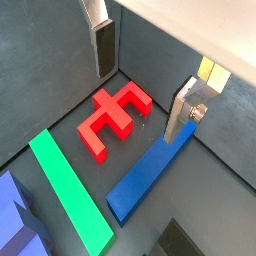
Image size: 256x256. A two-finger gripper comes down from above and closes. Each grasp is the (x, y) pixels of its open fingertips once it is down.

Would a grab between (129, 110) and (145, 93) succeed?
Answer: Yes

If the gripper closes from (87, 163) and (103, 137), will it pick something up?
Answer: Yes

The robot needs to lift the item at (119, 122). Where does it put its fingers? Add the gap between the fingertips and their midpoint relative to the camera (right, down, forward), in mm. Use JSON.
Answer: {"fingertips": [[103, 135], [132, 112]], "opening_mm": 78, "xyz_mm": [-14, -9, 348]}

